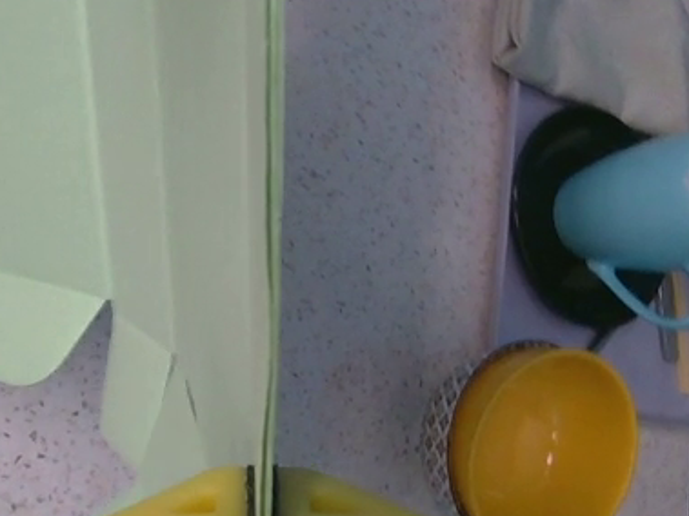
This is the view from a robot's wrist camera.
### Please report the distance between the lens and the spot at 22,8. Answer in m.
0.203 m

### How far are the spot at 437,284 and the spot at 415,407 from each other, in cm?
7.6 cm

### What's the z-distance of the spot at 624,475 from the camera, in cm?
40.2 cm

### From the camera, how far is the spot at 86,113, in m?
0.211 m

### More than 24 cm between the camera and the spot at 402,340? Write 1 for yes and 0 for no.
1

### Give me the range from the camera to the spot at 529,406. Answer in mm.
408 mm

